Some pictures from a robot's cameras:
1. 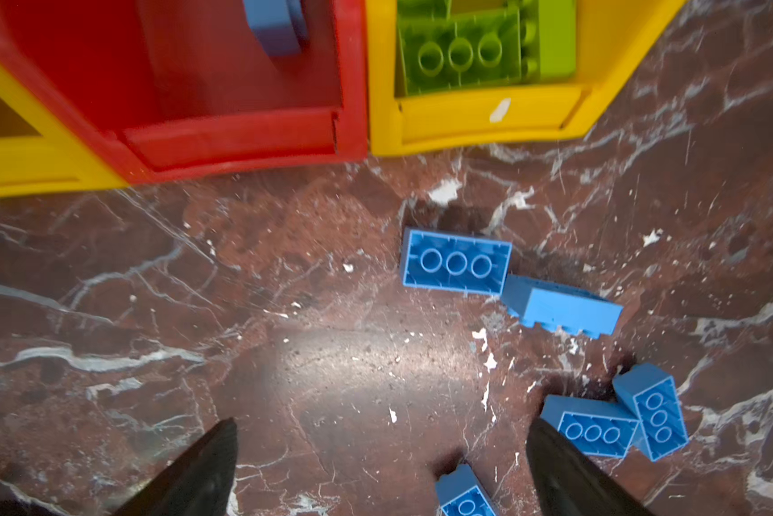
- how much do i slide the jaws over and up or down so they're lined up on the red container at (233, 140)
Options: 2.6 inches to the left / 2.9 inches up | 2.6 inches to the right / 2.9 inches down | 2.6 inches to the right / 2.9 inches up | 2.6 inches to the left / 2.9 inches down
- 2.6 inches to the left / 2.9 inches up
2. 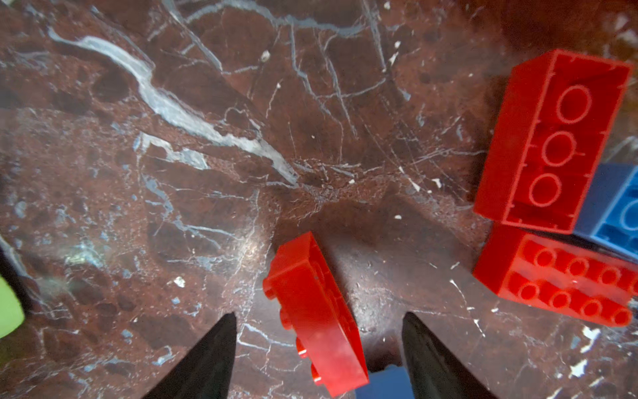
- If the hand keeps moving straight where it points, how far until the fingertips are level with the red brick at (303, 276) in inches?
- 0.3 inches
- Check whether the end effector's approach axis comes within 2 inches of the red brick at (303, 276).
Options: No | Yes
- Yes
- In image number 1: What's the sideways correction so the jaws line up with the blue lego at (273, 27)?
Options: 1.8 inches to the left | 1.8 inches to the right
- 1.8 inches to the left
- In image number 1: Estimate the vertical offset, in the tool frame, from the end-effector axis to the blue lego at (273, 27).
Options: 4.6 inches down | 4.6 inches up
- 4.6 inches up
